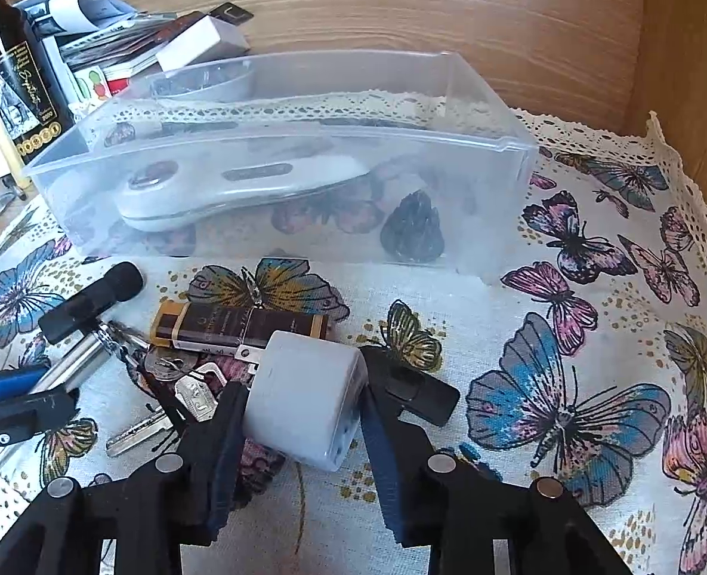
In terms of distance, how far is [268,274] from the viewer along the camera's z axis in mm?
177

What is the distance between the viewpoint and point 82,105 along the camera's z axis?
10.53 inches

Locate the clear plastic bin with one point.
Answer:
(491, 160)

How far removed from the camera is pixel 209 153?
0.439 feet

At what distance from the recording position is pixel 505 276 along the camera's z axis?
0.580 ft

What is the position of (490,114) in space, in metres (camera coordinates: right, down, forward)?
(0.068, -0.083, 0.156)

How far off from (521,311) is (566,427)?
5.9 cm

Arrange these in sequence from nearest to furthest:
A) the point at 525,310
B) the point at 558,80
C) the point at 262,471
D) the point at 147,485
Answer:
1. the point at 147,485
2. the point at 262,471
3. the point at 525,310
4. the point at 558,80

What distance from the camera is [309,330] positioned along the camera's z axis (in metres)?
0.144

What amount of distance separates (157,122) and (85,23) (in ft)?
0.480

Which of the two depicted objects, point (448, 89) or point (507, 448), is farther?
point (448, 89)

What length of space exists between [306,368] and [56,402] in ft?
0.366

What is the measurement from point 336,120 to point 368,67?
2.42 inches

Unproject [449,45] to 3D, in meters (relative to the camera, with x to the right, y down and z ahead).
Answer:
(0.107, -0.246, 0.309)

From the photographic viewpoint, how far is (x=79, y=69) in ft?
0.800

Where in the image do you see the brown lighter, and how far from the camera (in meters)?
(240, 325), 0.145 meters

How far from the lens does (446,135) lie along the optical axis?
4.90 inches

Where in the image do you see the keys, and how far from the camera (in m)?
(182, 387), 0.133 m

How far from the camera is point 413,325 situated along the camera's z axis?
158 mm

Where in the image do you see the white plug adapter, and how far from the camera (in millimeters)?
[309, 399], 98 millimeters

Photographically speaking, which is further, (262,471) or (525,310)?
(525,310)
